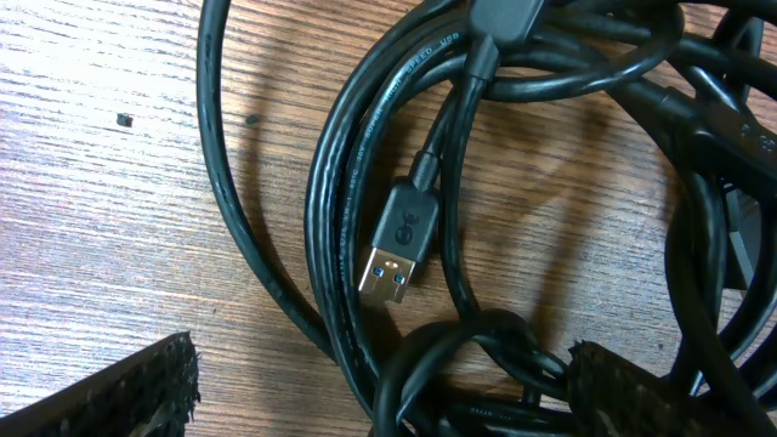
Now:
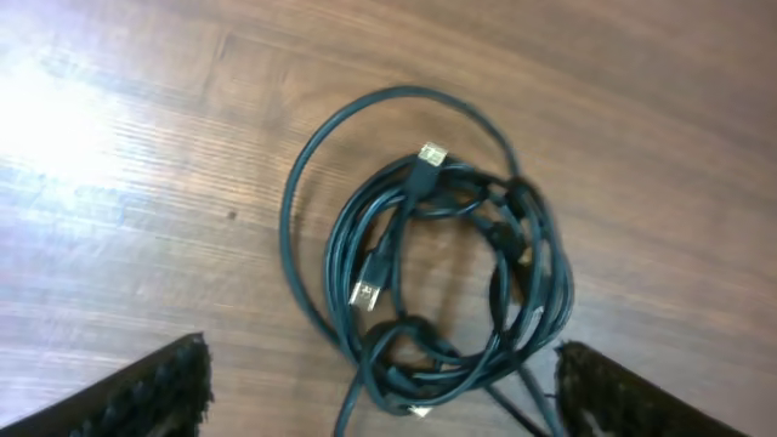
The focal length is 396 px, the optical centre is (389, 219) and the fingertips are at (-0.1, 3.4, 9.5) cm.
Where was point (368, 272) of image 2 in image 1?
[392, 226]
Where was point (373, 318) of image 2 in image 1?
[411, 314]
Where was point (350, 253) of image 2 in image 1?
[351, 187]
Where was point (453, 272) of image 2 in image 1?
[570, 220]
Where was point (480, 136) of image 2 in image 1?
out of view
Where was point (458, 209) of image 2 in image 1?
[596, 77]
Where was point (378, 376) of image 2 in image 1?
[416, 433]
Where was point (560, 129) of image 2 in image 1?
out of view
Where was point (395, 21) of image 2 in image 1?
out of view
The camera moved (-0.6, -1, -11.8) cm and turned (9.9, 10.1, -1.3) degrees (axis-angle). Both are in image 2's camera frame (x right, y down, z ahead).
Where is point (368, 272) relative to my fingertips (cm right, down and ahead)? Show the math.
Same point in image 1: (392, 226)
Lens distortion: small
Without the rotation = (392, 226) rotated by (-9.9, -10.1, 1.3) degrees = (320, 295)
Shift in x = 320 - 368 = -48 px
Pixels from centre = 320 - 389 = -69 px
Depth = (focal length * move right - pixels from centre * move ahead) / shift = (396 * (-0.6) - (-69) * (-11.8)) / (-48) = (-237.6 - 814.2) / (-48) = -1051.8 / (-48) = 21.9 cm
Right of the camera = (x - centre x) * depth / focal length = (368 - 389) * 21.9 / 396 = -1.2 cm
Down from the camera = (y - centre y) * depth / focal length = (272 - 219) * 21.9 / 396 = 2.9 cm
From the fingertips = (right, down, depth) - fingertips = (-1.2, 2.9, 21.9) - (-0.1, 3.4, 9.5) = (-1.1, -0.5, 12.4) cm
Would the fingertips close on that exact spot? no
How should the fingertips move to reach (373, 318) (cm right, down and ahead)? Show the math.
Same point in image 1: (411, 314)
Lens distortion: small
Without the rotation = (411, 314) rotated by (-9.9, -10.1, 1.3) degrees = (337, 391)
Shift in y = 391 - 318 = 73 px
Pixels from centre = 391 - 219 = 172 px
Depth = (focal length * move down - pixels from centre * move ahead) / shift = (396 * (-1) - 172 * (-11.8)) / 73 = (-396 - (-2029.6)) / 73 = 1633.6 / 73 = 22.4 cm
Right of the camera = (x - centre x) * depth / focal length = (373 - 389) * 22.4 / 396 = -0.9 cm
Down from the camera = (y - centre y) * depth / focal length = (318 - 219) * 22.4 / 396 = 5.6 cm
From the fingertips = (right, down, depth) - fingertips = (-0.9, 5.6, 22.4) - (-0.1, 3.4, 9.5) = (-0.8, 2.2, 12.9) cm
Would the fingertips close on that exact spot? no
